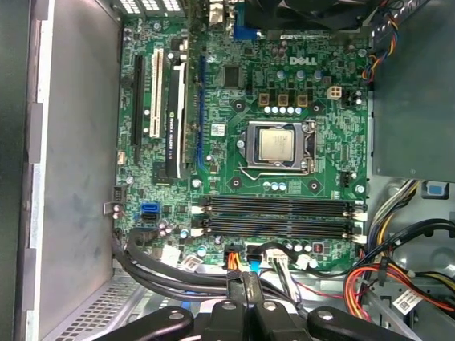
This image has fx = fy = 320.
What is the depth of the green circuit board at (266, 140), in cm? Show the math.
True span ≈ 24.2 cm
Endpoints: (119, 133), (365, 145)
Span in pixels = √((365 - 119)² + (145 - 133)²) = 246 px
Depth = focal length · true span / span in pixels = 320 · 24.2 / 246 = 31.5 cm
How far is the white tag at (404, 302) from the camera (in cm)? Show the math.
True span ≈ 1.9 cm
Endpoints: (398, 309), (415, 293)
Span in pixels = √((415 - 398)² + (309 - 293)²) = 23 px
Depth = focal length · true span / span in pixels = 320 · 1.9 / 23 = 26.4 cm
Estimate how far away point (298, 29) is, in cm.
27.1
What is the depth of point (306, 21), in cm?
26.0
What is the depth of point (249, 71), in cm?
31.3
